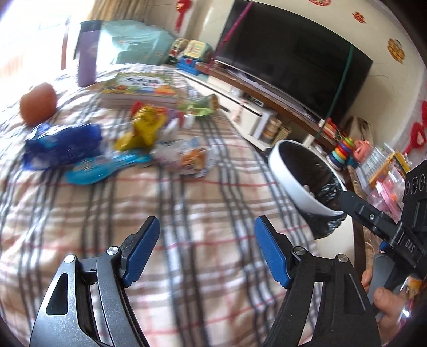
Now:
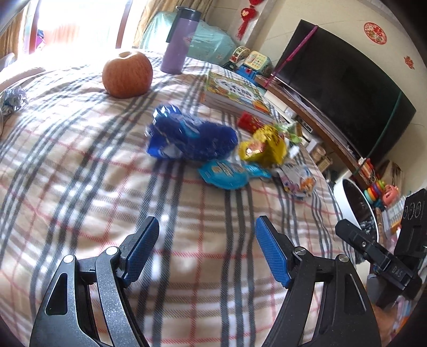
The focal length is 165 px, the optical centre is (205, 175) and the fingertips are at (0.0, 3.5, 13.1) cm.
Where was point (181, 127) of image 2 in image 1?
[40, 142]
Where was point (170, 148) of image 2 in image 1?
[35, 161]
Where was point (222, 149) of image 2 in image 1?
[88, 147]
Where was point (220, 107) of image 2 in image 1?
[117, 105]
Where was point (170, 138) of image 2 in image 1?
[35, 153]
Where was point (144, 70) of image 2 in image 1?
[44, 97]
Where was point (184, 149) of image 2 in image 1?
[48, 158]
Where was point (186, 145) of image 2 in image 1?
[49, 154]
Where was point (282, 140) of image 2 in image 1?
[163, 118]
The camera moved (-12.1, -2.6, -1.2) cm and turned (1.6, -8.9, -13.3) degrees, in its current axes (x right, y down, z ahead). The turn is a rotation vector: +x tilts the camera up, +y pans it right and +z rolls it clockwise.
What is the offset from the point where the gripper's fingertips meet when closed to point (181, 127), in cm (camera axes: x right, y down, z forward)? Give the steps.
Match in image 1: (40, 142)
Lens distortion: too large to triangulate
Estimated depth ≈ 14.5 cm
Right of the camera ≈ -2.1 cm
Down from the camera ≈ -4.4 cm
Offset = (right, down, depth) − fingertips = (-2.1, -4.4, 14.5) − (0.0, 3.5, 13.1) = (-2.1, -7.9, 1.4) cm
Would closing now pinch that exact spot? no
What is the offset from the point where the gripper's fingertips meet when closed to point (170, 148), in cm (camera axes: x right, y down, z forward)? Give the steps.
Match in image 1: (35, 161)
Lens distortion: too large to triangulate
Estimated depth ≈ 14.1 cm
Right of the camera = (x − centre x) × depth / focal length = (170 − 205) × 14.1 / 165 = -3.0 cm
Down from the camera = (y − centre y) × depth / focal length = (148 − 175) × 14.1 / 165 = -2.3 cm
Offset = (right, down, depth) − fingertips = (-3.0, -2.3, 14.1) − (0.0, 3.5, 13.1) = (-3.0, -5.8, 1.0) cm
Would closing now pinch that exact spot? no
